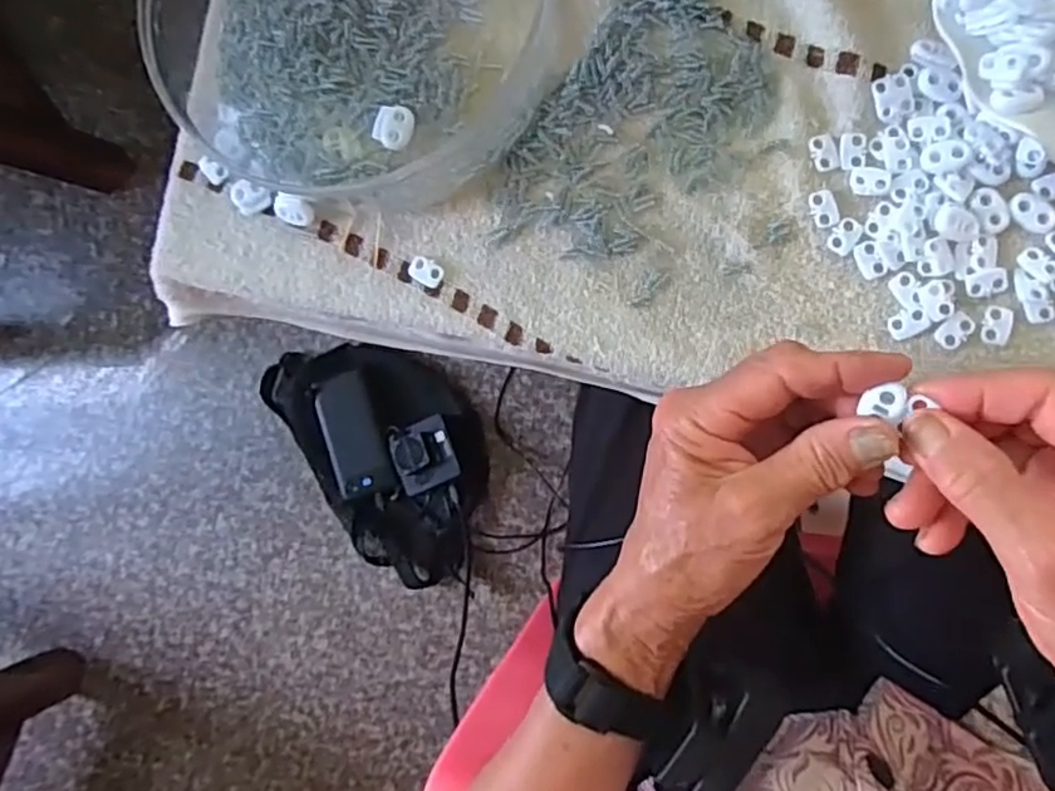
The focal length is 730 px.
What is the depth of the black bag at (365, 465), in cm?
88.5
